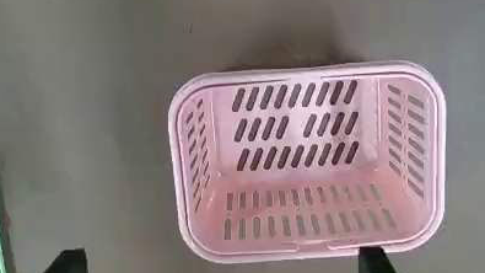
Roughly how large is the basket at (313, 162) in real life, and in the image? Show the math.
True span ≈ 27.0 cm
Opposite edges: (174, 172), (444, 153)
Span in pixels = √((444 - 174)² + (172 - 153)²) = 271 px
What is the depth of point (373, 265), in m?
0.128
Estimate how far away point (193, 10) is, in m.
0.591
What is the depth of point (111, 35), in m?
0.598
